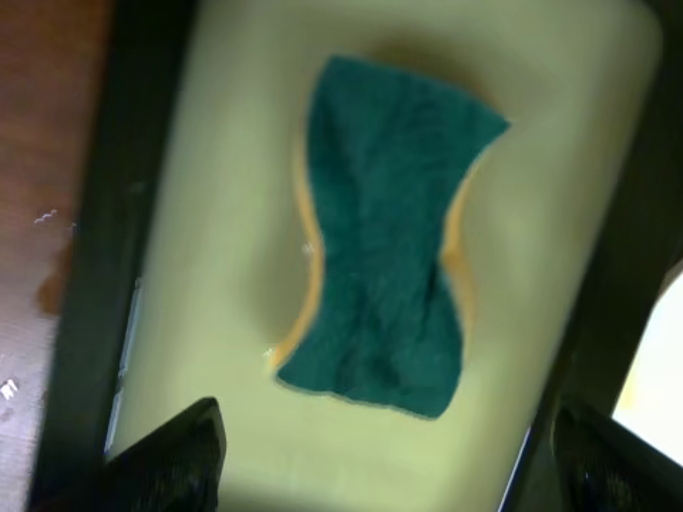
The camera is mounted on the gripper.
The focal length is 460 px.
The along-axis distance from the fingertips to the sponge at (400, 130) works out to 8.3 centimeters.
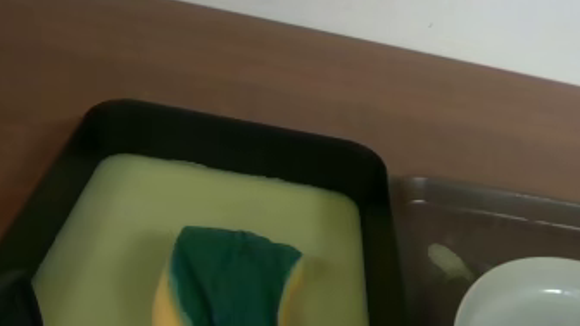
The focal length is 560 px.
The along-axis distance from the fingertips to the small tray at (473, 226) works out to 24.2 centimeters.
